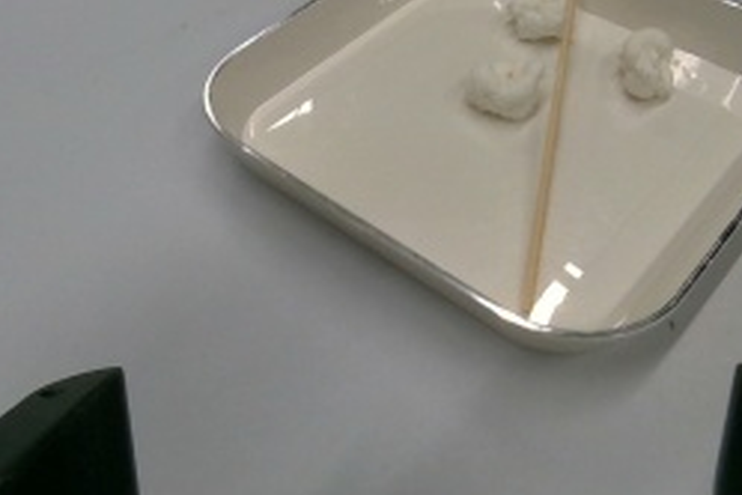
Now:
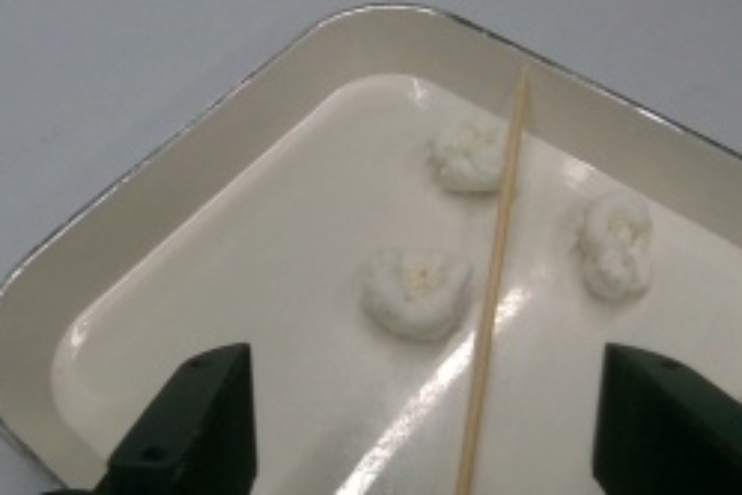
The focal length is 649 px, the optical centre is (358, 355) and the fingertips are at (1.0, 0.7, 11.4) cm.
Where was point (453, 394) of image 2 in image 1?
[533, 148]
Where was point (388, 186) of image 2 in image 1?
[478, 36]
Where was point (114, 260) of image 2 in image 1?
[286, 70]
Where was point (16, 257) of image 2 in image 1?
[219, 53]
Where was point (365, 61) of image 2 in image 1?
out of view
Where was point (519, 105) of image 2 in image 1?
out of view
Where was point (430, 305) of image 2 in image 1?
[517, 85]
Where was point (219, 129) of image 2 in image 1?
[347, 1]
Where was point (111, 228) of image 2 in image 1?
[282, 48]
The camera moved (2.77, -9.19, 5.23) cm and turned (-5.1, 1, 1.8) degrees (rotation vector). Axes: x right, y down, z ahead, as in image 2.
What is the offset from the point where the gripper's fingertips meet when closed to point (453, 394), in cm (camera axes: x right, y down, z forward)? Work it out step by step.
In image 1: (533, 148)
Lens distortion: small
Corrected for the turn = (533, 148) rotated by (5.1, -1, -1.8) degrees = (519, 78)
Parallax in y = 78 - 394 = -316 px
Pixels from centre = 78 - 355 = -277 px
Depth = (focal length × move down - pixels from centre × move ahead) / parallax = (649 × (-9.19) - (-277) × 5.23) / (-316) = (-5964.31 - (-1448.71)) / (-316) = -4515.6 / (-316) = 14.3 cm
Right of the camera = (x - centre x) × depth / focal length = (453 - 358) × 14.3 / 649 = 2.1 cm
Down from the camera = (y - centre y) × depth / focal length = (394 - 355) × 14.3 / 649 = 0.9 cm
From the fingertips = (right, down, depth) - fingertips = (2.1, 0.9, 14.3) - (1.0, 0.7, 11.4) = (1.1, 0.2, 2.9) cm
Is that point where the fingertips would close? no
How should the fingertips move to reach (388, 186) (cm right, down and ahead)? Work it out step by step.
In image 1: (478, 36)
Lens distortion: small
Corrected for the turn = (478, 36) rotated by (5.1, -1, -1.8) degrees = (461, -42)
Parallax in y = -42 - 186 = -228 px
Pixels from centre = -42 - 355 = -397 px
Depth = (focal length × move down - pixels from centre × move ahead) / parallax = (649 × (-9.19) - (-397) × 5.23) / (-228) = (-5964.31 - (-2076.31)) / (-228) = -3888 / (-228) = 17.1 cm
Right of the camera = (x - centre x) × depth / focal length = (388 - 358) × 17.1 / 649 = 0.8 cm
Down from the camera = (y - centre y) × depth / focal length = (186 - 355) × 17.1 / 649 = -4.5 cm
From the fingertips = (right, down, depth) - fingertips = (0.8, -4.5, 17.1) - (1.0, 0.7, 11.4) = (-0.2, -5.2, 5.7) cm
Is that point where the fingertips would close? no
